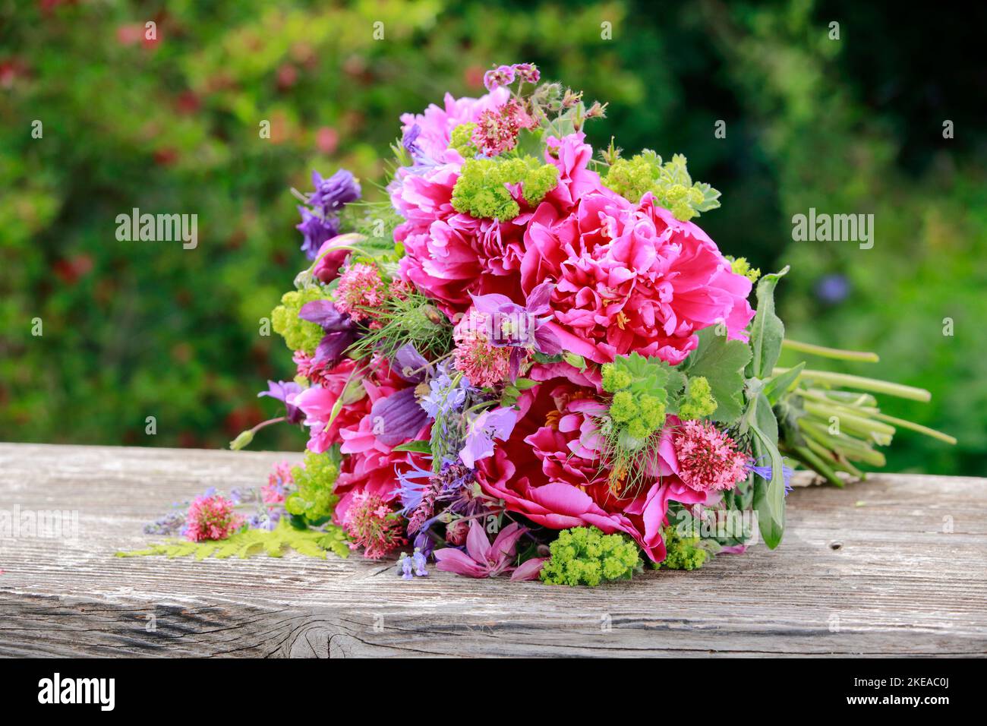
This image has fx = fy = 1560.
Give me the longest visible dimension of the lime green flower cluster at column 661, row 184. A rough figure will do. approx. 7 centimetres
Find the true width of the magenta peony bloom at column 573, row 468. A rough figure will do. approx. 10 centimetres
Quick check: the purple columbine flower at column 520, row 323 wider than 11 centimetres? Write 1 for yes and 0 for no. 0
